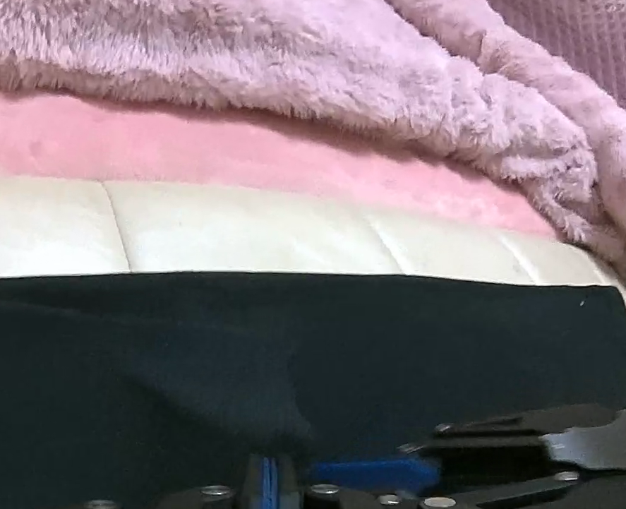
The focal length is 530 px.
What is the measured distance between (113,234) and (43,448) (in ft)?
0.458

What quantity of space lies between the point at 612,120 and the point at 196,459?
714mm

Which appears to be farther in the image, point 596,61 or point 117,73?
point 596,61

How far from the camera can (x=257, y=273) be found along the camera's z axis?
0.298 meters

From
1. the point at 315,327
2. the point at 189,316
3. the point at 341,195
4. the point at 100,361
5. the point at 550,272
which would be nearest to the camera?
the point at 100,361

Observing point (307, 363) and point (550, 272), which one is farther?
point (550, 272)

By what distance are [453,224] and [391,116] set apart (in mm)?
118

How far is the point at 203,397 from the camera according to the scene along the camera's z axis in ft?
0.728

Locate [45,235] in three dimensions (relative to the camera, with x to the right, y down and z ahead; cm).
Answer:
(-14.3, -1.4, 25.9)

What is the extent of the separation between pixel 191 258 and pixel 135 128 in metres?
0.122

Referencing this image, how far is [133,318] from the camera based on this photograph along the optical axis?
9.26 inches

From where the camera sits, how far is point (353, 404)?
0.260 m

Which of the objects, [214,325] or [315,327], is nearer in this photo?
[214,325]

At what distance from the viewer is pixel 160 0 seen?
33.7cm

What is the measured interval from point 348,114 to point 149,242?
233mm

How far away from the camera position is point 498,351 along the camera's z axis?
357 mm

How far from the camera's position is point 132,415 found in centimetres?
19.9

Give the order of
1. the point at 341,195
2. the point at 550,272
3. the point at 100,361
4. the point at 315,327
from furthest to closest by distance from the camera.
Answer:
the point at 550,272, the point at 341,195, the point at 315,327, the point at 100,361

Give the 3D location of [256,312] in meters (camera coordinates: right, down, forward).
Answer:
(-0.030, 0.030, 0.275)

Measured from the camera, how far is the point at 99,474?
17.5 centimetres

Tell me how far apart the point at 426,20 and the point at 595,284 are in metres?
0.656

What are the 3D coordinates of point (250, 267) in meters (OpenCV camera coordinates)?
(-0.037, 0.007, 0.315)

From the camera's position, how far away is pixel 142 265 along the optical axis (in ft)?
0.906
